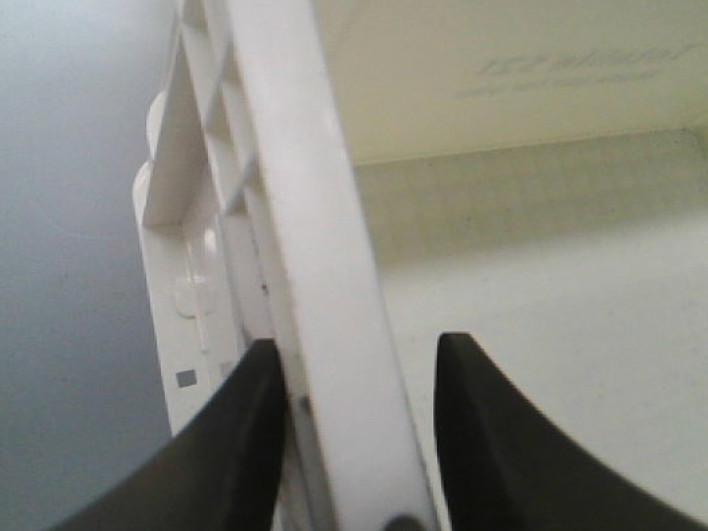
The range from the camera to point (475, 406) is 3.6 inches.
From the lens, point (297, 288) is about 3.6 inches away.
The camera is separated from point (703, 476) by 14.3 inches.
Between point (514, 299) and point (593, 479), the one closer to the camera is point (593, 479).
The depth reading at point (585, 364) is 13.9 inches.
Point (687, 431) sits 14.5 inches from the camera.
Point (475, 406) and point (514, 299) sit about 10.3 inches from each other.
